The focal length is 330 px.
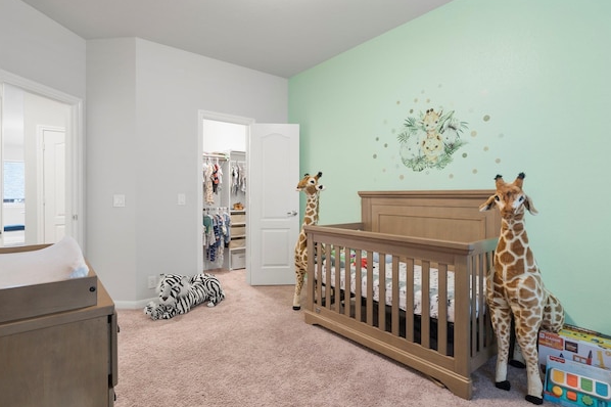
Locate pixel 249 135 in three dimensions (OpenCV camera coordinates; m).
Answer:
(-0.66, -0.80, 3.90)

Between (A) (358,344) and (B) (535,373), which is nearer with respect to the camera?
(B) (535,373)

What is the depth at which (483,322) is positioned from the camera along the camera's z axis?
1950mm

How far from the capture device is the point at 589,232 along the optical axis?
197cm

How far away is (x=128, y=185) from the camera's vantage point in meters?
3.10

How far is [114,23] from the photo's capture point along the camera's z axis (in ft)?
9.19

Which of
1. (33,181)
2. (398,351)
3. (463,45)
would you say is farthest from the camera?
(33,181)

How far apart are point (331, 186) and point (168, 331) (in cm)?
213

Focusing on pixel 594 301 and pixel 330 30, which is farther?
pixel 330 30

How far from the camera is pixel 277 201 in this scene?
3.93m

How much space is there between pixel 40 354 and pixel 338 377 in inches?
60.2

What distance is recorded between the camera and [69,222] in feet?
9.80

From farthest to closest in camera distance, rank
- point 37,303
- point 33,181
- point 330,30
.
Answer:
point 33,181 > point 330,30 > point 37,303

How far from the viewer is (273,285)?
3849mm

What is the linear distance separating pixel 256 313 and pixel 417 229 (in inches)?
61.5

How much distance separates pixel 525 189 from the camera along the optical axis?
2216 mm

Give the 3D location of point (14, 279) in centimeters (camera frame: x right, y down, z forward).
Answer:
(-75, 20, 83)

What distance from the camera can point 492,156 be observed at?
93.3 inches

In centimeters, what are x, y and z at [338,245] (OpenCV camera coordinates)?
(25, 32, 249)

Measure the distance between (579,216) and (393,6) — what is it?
1.97 m

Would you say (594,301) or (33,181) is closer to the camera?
(594,301)

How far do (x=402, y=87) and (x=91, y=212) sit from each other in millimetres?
3108

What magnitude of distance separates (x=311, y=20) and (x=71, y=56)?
7.12 ft
